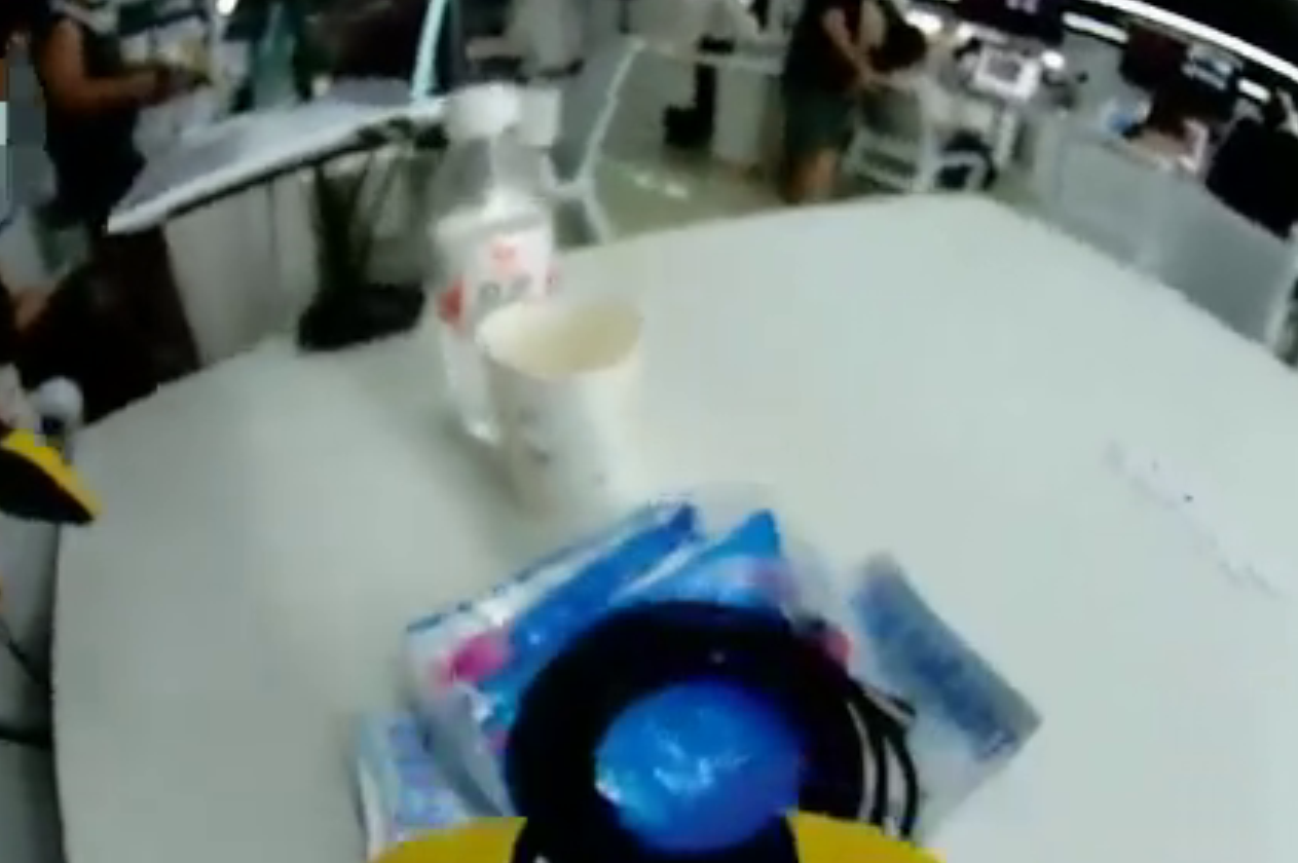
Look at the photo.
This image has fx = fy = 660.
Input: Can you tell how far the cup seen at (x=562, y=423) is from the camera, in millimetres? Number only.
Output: 256
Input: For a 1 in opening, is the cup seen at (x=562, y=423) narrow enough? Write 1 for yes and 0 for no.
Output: 0
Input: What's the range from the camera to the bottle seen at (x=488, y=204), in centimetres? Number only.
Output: 25.7
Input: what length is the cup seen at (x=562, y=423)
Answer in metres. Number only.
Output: 0.096
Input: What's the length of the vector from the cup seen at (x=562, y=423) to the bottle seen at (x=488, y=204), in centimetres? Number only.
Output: 10.6
